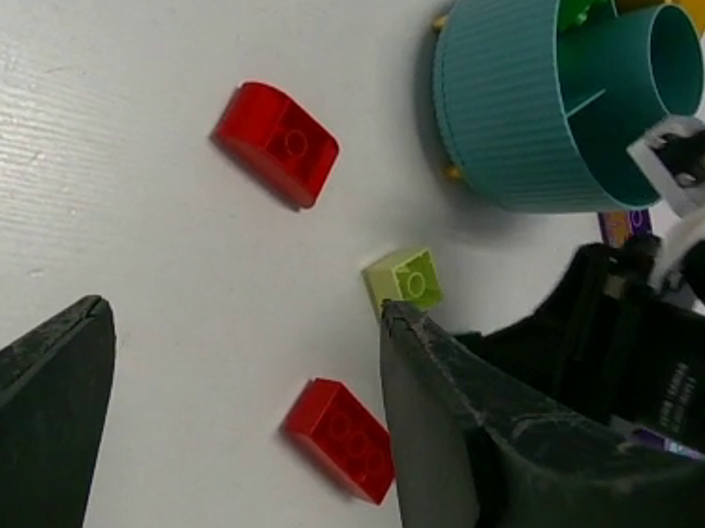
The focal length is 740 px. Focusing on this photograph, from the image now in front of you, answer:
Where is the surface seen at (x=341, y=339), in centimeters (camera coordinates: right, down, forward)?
(-0.7, 3.9, 39.4)

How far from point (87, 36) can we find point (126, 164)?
0.056 metres

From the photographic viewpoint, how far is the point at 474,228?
1.544 ft

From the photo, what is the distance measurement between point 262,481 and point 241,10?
0.229 metres

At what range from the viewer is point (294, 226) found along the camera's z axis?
1.223 ft

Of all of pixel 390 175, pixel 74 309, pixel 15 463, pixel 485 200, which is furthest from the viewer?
pixel 485 200

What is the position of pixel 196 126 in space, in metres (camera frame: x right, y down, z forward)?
(-0.072, -0.063, 0.333)

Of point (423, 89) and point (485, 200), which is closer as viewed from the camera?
point (423, 89)

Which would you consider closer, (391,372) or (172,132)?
(391,372)

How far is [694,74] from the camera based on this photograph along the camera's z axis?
416mm

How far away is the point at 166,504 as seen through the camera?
0.324 meters

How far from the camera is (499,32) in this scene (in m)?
0.384

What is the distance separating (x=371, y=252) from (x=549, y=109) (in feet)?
0.386

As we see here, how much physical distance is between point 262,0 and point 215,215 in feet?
0.364

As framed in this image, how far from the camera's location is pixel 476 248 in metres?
0.472

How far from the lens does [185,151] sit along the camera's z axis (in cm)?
32.9

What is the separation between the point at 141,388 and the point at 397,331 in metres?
0.215

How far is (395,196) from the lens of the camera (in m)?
0.422

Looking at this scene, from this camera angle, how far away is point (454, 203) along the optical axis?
1.501ft

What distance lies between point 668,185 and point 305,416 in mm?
192

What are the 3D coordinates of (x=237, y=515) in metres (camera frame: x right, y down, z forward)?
(-0.055, 0.119, 0.350)

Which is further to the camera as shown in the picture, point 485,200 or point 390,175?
point 485,200

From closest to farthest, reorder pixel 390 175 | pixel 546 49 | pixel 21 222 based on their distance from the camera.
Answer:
pixel 21 222 < pixel 546 49 < pixel 390 175
